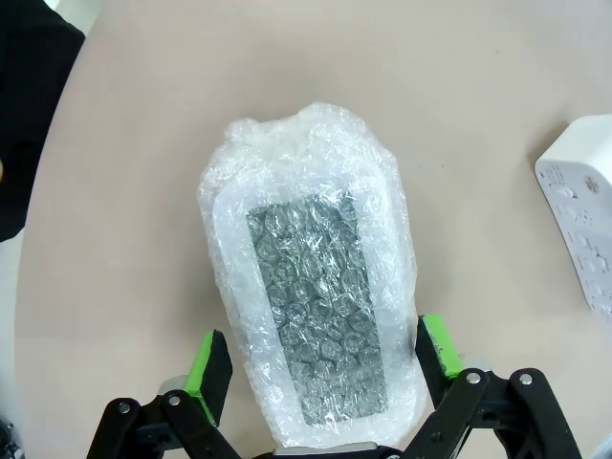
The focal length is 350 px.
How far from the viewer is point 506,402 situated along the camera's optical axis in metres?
0.08

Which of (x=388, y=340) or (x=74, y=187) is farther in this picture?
(x=74, y=187)

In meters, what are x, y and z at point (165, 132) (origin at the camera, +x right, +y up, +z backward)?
(-0.076, 0.055, -0.174)

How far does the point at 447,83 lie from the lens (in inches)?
6.41

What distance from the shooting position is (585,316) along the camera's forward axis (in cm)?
18.9

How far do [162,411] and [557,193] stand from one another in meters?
0.21

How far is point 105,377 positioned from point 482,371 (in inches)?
9.64

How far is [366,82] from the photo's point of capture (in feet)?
0.54

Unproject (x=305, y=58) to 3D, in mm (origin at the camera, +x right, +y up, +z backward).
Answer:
(1, 90, -163)

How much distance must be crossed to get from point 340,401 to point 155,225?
0.449 ft

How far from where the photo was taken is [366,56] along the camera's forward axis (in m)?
0.16

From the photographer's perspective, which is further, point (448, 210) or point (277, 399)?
point (448, 210)

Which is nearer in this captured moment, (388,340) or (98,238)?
(388,340)

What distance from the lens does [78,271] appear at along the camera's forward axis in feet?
0.64

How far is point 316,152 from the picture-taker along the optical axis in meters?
0.12

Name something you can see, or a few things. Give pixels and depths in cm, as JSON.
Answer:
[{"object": "counter", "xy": [143, 143], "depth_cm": 17.6}, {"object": "bubble-wrapped clock", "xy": [311, 277], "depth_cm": 13.3}]

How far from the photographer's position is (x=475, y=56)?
158 mm

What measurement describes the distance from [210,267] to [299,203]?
86mm
